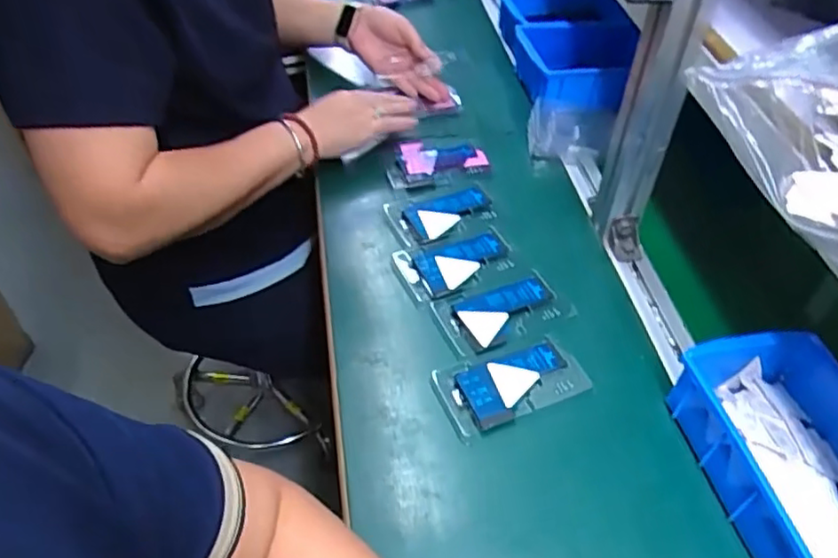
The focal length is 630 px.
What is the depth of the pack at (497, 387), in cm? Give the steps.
Edges: (443, 409), (578, 361)
Actual size ≈ 12.5 cm
Size in pixels = √((578 − 443)² + (409 − 361)²) = 143 px
Distance = focal length × actual size / size in pixels = 630 × 12.5 / 143 = 55.1 cm
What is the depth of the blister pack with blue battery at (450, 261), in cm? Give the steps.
Edges: (400, 276), (508, 251)
Actual size ≈ 11.3 cm
Size in pixels = √((508 − 400)² + (276 − 251)²) = 111 px
Distance = focal length × actual size / size in pixels = 630 × 11.3 / 111 = 64.1 cm
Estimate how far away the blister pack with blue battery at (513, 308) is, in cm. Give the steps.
Edges: (445, 336), (564, 301)
Actual size ≈ 12.0 cm
Size in pixels = √((564 − 445)² + (336 − 301)²) = 124 px
Distance = focal length × actual size / size in pixels = 630 × 12.0 / 124 = 61.0 cm
